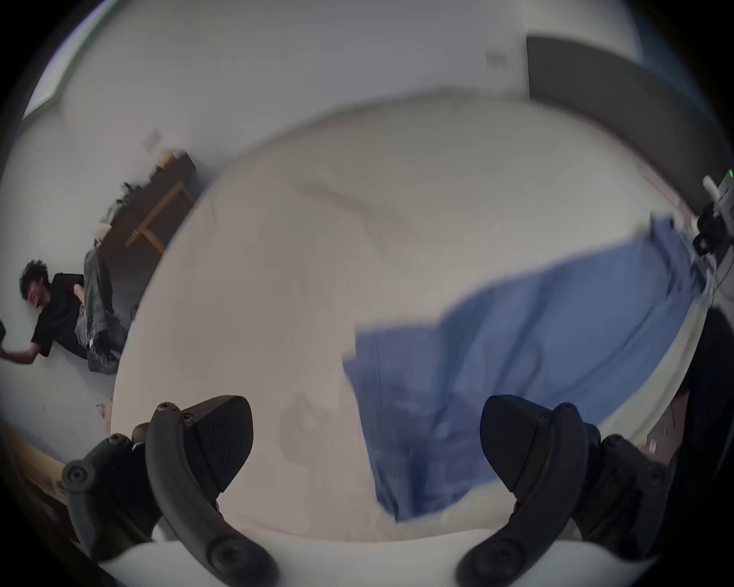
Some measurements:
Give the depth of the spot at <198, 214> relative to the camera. It's 60.1 centimetres away.
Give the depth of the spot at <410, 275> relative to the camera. It's 23.8 centimetres away.
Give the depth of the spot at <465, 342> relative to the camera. It's 18.1 centimetres away.
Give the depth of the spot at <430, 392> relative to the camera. It's 16.8 centimetres away.
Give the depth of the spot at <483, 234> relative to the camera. It's 24.7 centimetres away.
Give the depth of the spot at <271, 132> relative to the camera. It's 94.5 centimetres away.
